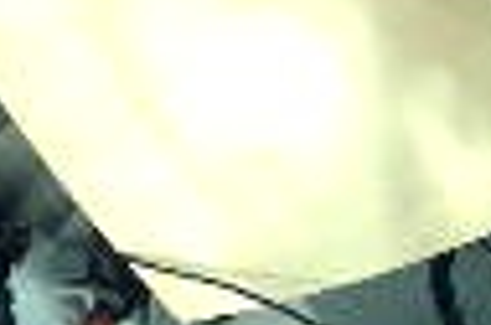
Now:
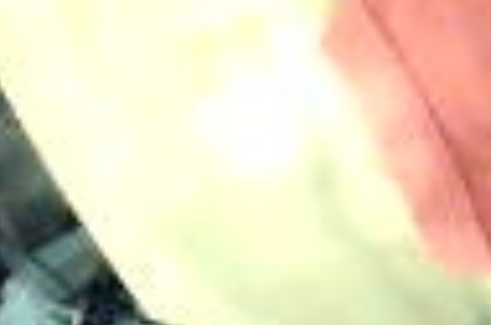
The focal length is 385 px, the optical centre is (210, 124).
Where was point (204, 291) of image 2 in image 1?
[155, 195]
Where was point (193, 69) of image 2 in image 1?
out of view
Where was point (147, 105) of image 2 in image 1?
out of view
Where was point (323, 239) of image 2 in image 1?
[258, 90]
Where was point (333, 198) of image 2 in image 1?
[252, 28]
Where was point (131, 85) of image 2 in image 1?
out of view
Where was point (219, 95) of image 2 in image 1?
out of view
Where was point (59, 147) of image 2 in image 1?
out of view
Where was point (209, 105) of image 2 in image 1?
out of view
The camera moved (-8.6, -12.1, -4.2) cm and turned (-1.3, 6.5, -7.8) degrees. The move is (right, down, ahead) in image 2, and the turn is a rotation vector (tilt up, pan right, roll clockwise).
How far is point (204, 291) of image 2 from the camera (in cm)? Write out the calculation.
Match in image 1: (155, 195)
Lens distortion: too large to triangulate
Depth by eye ≈ 36.5 cm
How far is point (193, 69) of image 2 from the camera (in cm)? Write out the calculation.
Match in image 1: out of view, so can't triangulate
Depth by eye ≈ 27.5 cm
